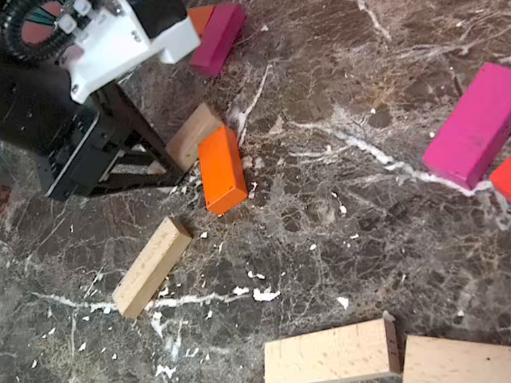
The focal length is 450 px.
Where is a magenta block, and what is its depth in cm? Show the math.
Position in the image: (228, 13)
Edges: (201, 75), (234, 3)
Apparent size = sqrt((234 - 201)^2 + (75 - 3)^2) = 79 px
True size: about 6.7 cm
Distance = focal length * true size / apparent size = 450 * 6.7 / 79 = 38.2 cm
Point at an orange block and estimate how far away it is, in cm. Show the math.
Position in the image: (219, 148)
Edges: (213, 131), (229, 209)
Apparent size = sqrt((229 - 213)^2 + (209 - 131)^2) = 80 px
True size: about 6.3 cm
Distance = focal length * true size / apparent size = 450 * 6.3 / 80 = 35.4 cm
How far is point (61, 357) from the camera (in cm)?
39.2
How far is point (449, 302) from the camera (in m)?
0.229
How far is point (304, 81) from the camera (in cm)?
34.2
